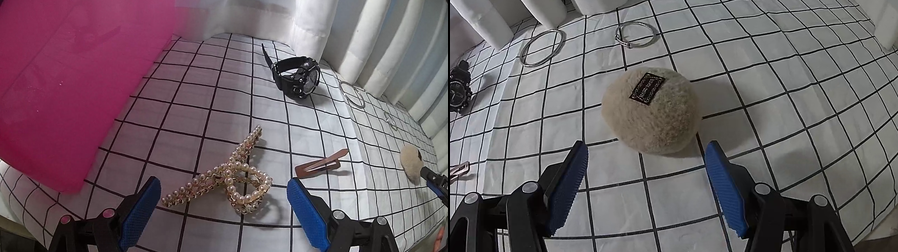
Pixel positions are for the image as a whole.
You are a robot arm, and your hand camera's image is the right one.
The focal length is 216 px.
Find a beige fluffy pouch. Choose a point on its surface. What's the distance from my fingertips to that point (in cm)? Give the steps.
Where the fingertips would meet: pixel (647, 154), depth ≈ 12.9 cm
Beige fluffy pouch: pixel (651, 112), depth ≈ 14.0 cm
Forward = object depth - fingertip depth = 14.0 - 12.9 = 1.1 cm
Right of the fingertips ≈ 0.3 cm
Down from the fingertips ≈ -2.5 cm
Distance = sqrt(forward^2 + right^2 + down^2) = sqrt(1.1^2 + 0.3^2 + (-2.5)^2) = 2.7 cm
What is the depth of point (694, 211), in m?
0.133
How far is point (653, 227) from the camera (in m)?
0.131
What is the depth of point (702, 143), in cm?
16.2
